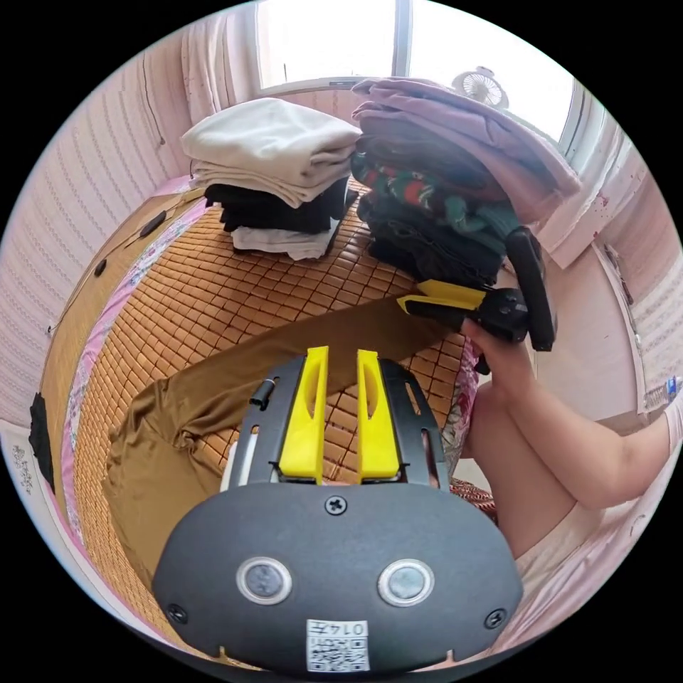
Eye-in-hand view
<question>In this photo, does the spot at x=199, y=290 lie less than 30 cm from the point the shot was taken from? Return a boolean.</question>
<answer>false</answer>
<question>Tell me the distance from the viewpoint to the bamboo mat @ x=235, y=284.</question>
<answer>38.0 cm</answer>
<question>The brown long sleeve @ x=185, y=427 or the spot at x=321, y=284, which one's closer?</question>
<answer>the brown long sleeve @ x=185, y=427</answer>
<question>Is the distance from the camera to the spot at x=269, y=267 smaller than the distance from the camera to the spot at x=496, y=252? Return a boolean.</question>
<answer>false</answer>
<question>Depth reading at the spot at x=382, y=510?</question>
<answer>4.3 cm</answer>
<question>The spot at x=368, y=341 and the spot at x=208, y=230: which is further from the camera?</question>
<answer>the spot at x=208, y=230</answer>
